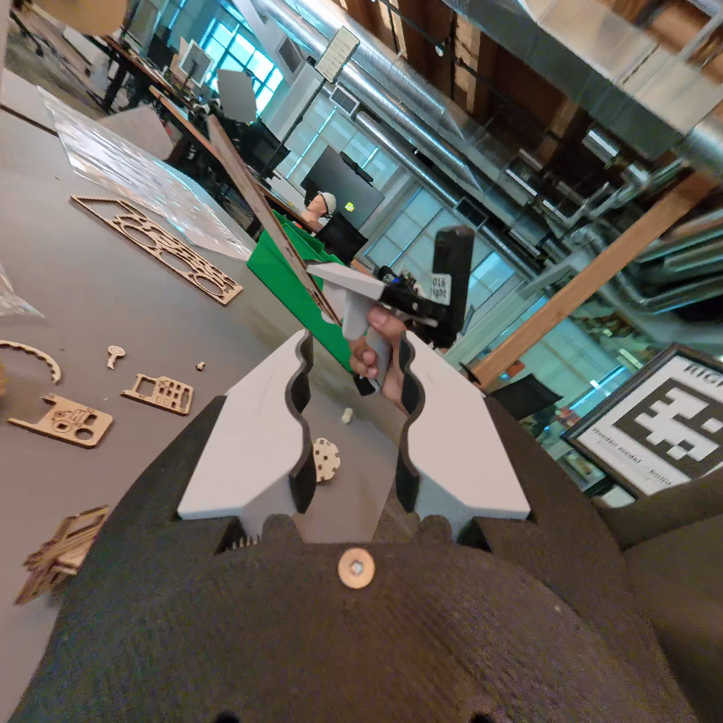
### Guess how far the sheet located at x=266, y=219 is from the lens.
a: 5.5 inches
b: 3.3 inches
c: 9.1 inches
c

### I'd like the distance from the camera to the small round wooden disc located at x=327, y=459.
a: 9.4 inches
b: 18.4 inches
a

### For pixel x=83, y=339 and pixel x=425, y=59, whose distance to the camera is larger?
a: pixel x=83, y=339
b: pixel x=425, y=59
b

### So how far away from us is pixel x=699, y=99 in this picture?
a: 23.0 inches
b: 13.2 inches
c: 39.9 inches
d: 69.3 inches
d

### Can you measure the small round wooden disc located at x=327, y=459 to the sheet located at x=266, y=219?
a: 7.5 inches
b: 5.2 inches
a

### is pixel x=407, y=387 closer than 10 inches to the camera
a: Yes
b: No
a

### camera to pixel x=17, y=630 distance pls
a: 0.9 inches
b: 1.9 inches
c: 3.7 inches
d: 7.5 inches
c

